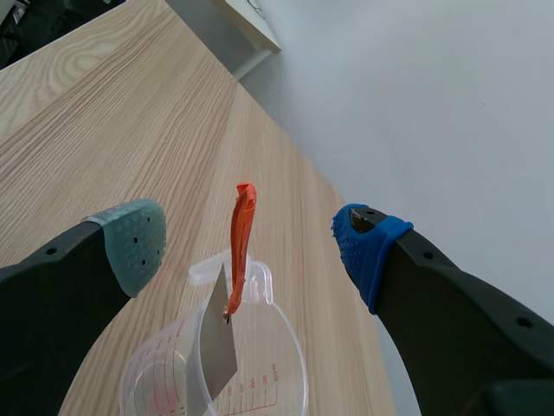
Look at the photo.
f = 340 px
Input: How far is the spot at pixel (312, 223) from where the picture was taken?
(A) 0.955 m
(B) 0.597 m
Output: (B) 0.597 m
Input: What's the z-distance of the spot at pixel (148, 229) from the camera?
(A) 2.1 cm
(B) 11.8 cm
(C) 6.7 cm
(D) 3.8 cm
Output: (B) 11.8 cm
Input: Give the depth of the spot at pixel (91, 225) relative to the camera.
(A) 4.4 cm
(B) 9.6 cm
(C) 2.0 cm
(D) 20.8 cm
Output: (B) 9.6 cm
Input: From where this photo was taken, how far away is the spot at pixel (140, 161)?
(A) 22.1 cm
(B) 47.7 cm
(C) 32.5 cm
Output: (C) 32.5 cm
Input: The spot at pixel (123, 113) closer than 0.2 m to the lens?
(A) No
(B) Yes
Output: (A) No
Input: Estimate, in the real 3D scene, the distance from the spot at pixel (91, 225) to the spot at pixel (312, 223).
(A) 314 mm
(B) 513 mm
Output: (B) 513 mm
